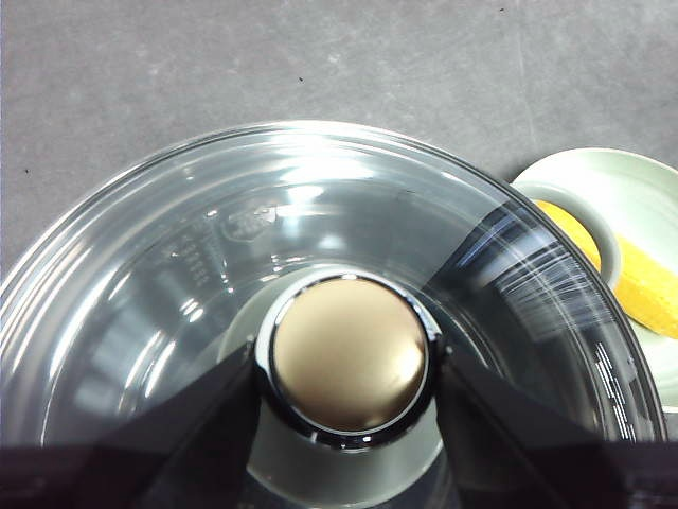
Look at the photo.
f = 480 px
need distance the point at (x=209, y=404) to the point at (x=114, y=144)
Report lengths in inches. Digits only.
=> 13.0
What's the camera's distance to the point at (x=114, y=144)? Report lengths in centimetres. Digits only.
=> 36.5
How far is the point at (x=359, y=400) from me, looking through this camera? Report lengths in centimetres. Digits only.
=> 11.4
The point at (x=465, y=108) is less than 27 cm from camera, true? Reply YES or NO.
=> NO.
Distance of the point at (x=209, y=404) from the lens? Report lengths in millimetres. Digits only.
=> 92
